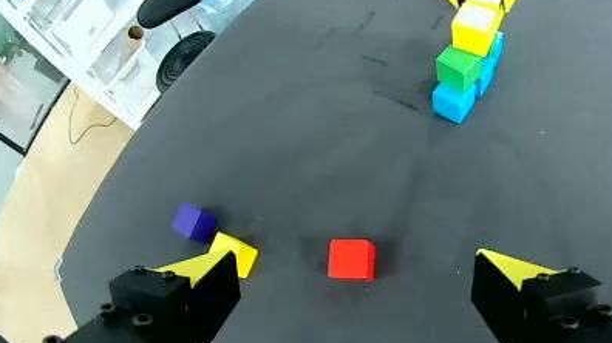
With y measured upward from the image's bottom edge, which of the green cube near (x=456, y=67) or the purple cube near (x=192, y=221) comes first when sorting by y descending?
the green cube
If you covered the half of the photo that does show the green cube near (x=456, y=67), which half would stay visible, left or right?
left
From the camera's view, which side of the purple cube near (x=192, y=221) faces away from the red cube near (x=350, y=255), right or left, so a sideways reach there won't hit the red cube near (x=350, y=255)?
left
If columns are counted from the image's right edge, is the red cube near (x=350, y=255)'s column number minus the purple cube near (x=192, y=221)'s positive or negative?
negative
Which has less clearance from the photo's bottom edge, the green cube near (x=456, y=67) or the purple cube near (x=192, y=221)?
the purple cube
